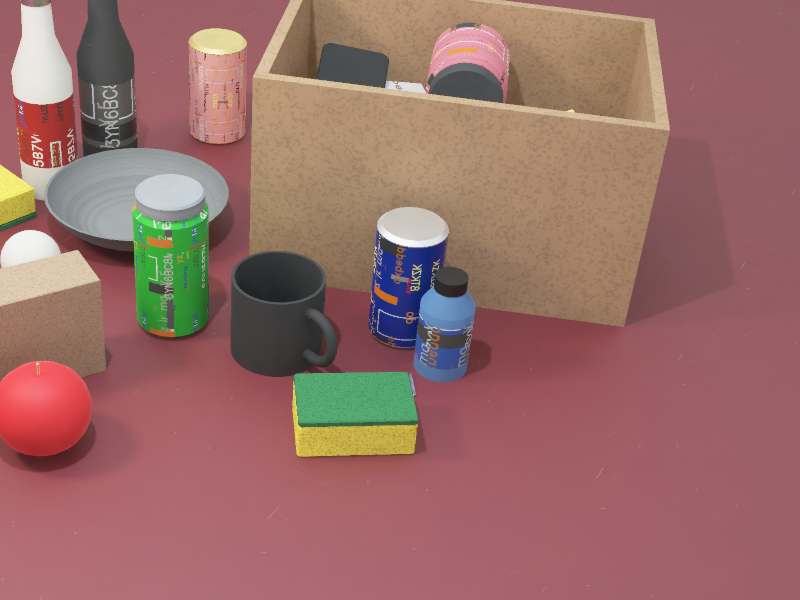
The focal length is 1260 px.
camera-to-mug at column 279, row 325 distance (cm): 111
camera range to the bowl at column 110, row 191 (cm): 136
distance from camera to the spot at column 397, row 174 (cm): 119
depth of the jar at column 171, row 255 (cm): 112
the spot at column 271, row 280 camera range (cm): 118
